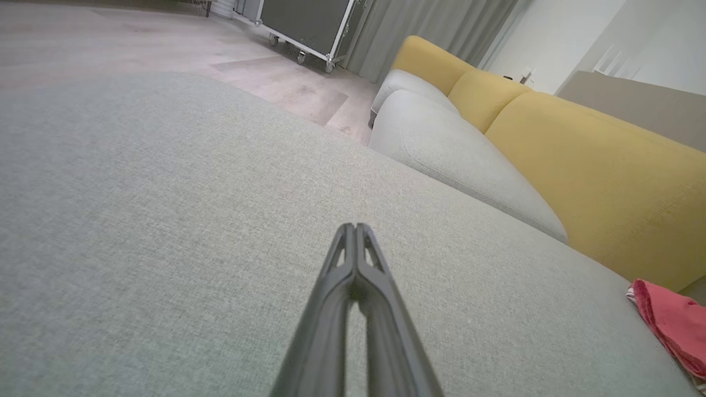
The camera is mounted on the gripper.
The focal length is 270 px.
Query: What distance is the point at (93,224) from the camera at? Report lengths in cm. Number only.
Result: 15.4
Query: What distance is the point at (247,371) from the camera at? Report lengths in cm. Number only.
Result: 13.5
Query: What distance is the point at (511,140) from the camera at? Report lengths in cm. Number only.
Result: 129.9
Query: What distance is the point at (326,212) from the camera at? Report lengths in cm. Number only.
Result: 24.7
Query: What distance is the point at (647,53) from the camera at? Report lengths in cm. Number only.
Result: 139.6
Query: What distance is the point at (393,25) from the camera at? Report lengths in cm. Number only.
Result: 308.8
